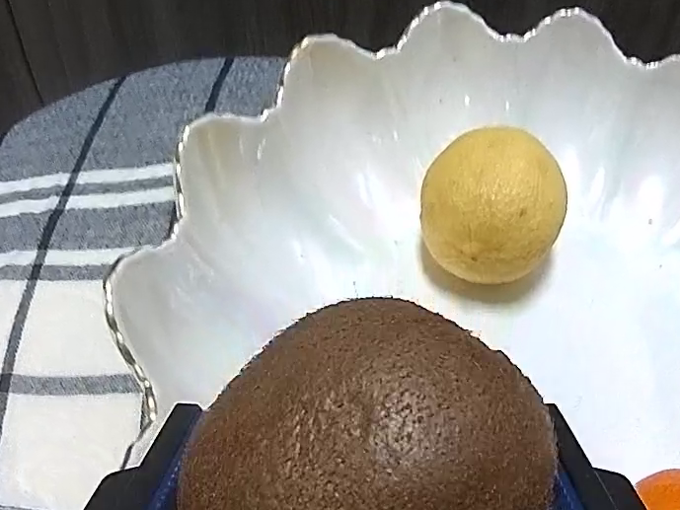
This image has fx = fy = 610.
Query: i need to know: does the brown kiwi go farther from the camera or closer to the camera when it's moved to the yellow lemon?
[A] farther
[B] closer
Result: [A] farther
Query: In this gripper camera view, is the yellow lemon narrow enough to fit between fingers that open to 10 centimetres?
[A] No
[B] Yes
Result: [B] Yes
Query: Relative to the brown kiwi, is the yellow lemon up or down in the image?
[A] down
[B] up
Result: [B] up
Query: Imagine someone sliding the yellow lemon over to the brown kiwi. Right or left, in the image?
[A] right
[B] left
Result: [B] left
